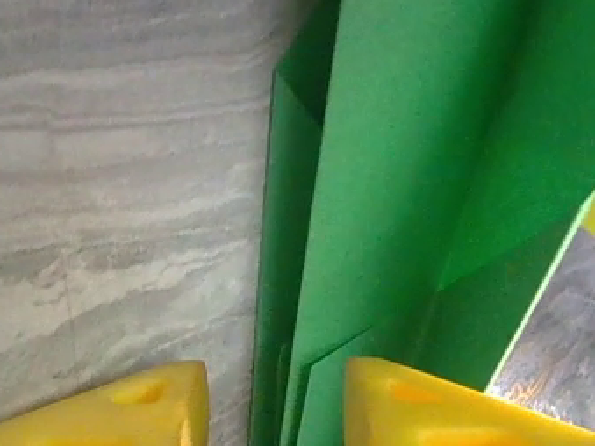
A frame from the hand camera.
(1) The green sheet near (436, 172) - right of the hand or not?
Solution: Yep.
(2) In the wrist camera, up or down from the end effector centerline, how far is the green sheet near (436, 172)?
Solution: Up 0.019 m.
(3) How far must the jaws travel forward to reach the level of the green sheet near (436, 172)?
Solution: 0.029 m.
